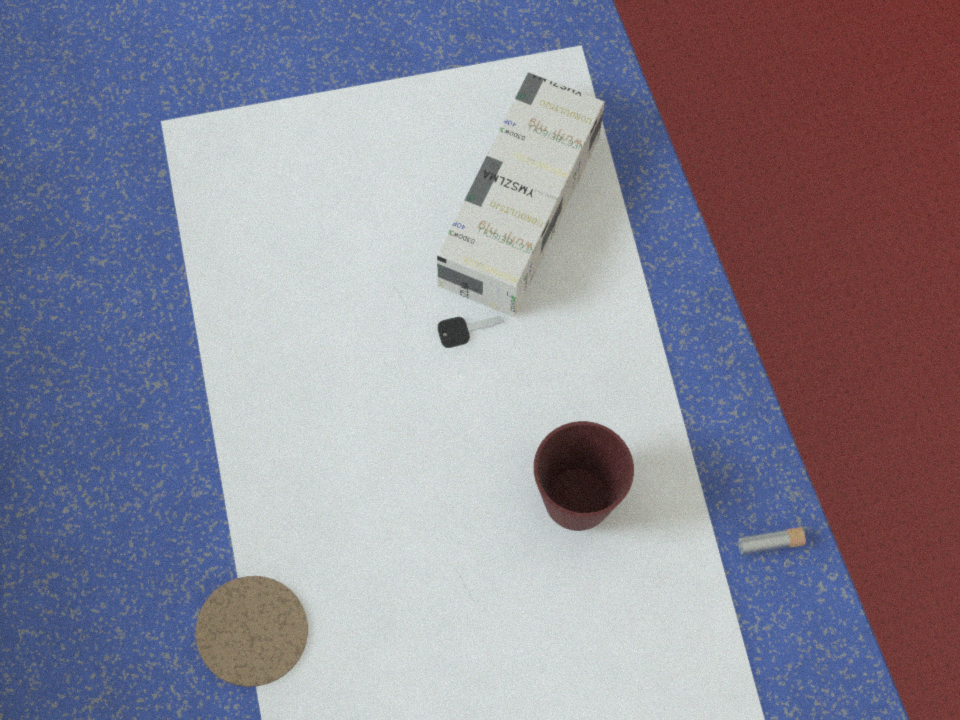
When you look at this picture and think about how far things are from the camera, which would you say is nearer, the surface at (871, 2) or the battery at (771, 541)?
The battery at (771, 541).
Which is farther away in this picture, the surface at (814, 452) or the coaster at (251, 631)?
The surface at (814, 452).
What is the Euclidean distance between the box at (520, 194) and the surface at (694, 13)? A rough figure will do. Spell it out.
Three feet.
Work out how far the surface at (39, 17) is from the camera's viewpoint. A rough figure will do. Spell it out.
Five feet.
